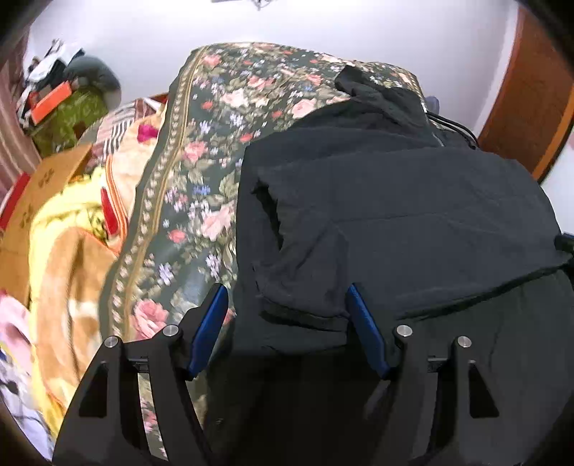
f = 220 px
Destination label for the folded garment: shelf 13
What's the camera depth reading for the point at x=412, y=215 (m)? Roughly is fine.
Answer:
Maybe 0.16 m.
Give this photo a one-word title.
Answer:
Laundry
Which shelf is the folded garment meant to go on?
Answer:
The folded garment is meant to go on shelf 13.
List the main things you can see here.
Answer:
A black garment, a floral bed cover, yellow and orange fabrics, a pale wall and dark gripper fingers are in view.
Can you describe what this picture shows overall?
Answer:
A black garment is folded over on itself on a bed with a flower-patterned cover. Other fabrics, including yellow and orange ones, are bunched up on the left. Dark gripper fingers reach in from the bottom edge, and a pale wall is behind the bed.
